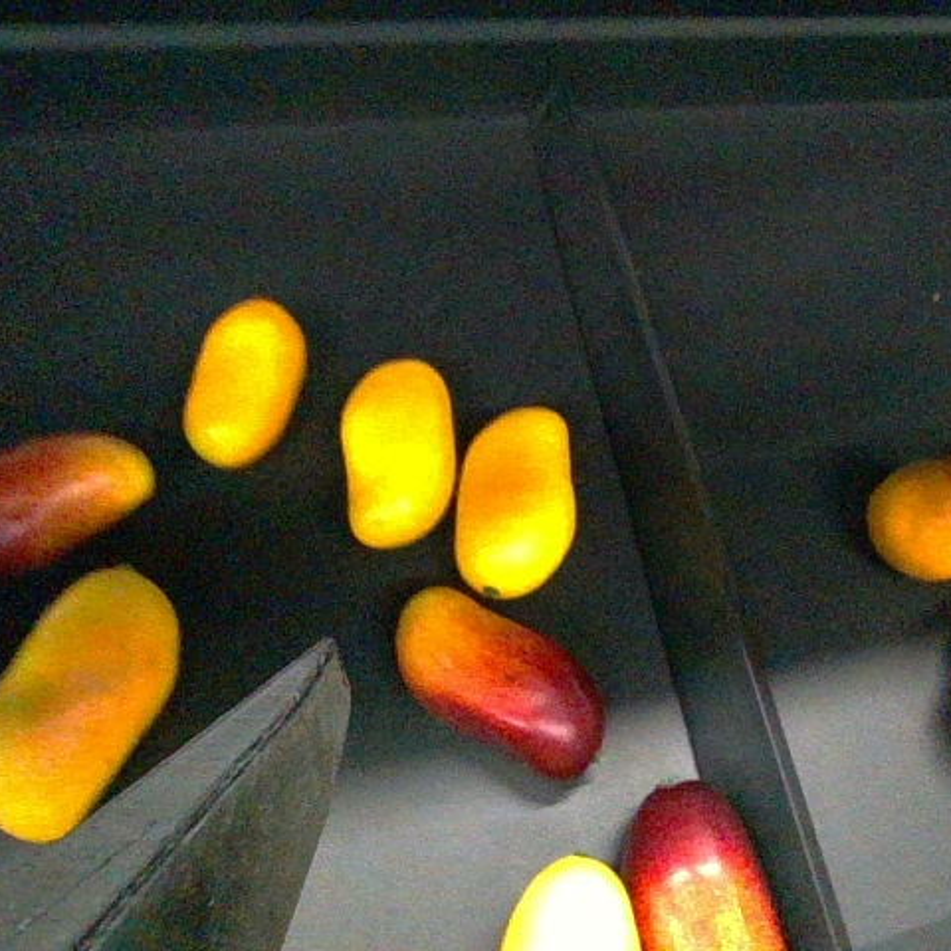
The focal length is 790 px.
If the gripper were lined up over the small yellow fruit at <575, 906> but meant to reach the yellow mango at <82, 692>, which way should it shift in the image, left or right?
Left.
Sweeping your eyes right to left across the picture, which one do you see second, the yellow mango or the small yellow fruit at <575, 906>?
The yellow mango.
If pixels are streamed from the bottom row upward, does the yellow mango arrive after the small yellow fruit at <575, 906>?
Yes.
